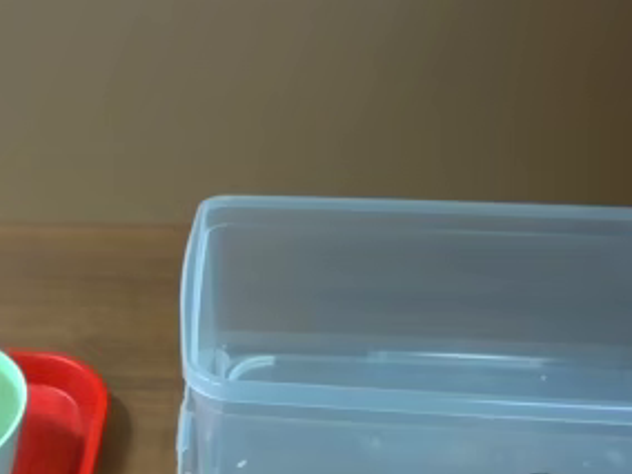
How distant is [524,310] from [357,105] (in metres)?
0.219

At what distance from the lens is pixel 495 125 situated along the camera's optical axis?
62.2cm

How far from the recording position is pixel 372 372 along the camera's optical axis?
17.74 inches

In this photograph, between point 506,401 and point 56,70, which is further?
point 56,70

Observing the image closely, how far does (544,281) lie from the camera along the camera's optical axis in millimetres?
458

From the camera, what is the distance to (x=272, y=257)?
42.6cm

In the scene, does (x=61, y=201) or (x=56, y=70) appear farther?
(x=61, y=201)

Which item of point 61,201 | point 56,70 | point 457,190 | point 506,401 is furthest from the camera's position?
point 457,190

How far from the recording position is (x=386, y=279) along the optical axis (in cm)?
44.7

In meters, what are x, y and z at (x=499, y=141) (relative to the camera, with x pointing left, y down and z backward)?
(-0.144, -0.078, -0.629)

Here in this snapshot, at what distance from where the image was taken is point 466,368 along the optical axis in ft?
1.512

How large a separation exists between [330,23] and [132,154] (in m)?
0.188

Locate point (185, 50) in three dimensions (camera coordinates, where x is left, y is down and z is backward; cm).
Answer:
(10.2, -14.6, -55.5)

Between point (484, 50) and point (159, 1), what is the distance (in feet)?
0.827

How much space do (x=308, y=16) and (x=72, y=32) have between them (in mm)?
181

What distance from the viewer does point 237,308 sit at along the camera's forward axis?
443mm

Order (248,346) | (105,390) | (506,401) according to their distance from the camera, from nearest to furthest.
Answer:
(506,401) → (105,390) → (248,346)

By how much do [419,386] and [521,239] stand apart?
0.336 ft

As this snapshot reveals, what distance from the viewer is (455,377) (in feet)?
1.486

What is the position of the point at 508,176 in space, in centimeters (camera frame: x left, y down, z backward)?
(-15.5, -5.0, -64.6)

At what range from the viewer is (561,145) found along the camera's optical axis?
639 millimetres

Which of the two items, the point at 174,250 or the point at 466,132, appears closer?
the point at 174,250

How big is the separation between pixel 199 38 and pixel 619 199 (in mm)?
379
